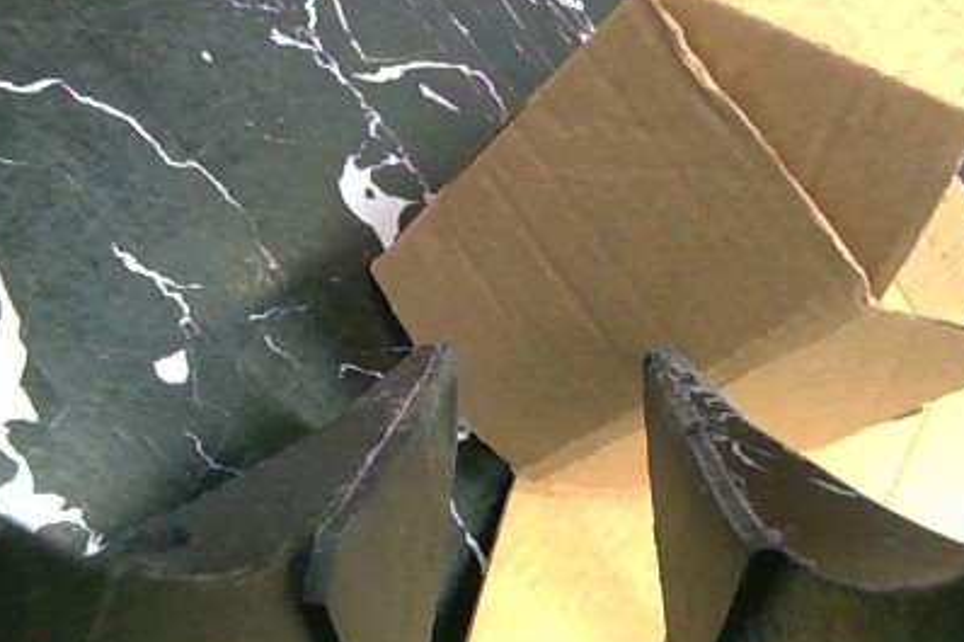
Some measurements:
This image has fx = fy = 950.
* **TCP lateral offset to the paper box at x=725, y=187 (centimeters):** 2.6 right
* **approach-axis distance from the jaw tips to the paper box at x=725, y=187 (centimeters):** 1.4
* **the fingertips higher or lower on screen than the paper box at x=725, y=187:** lower
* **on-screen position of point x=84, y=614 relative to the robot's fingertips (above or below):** below
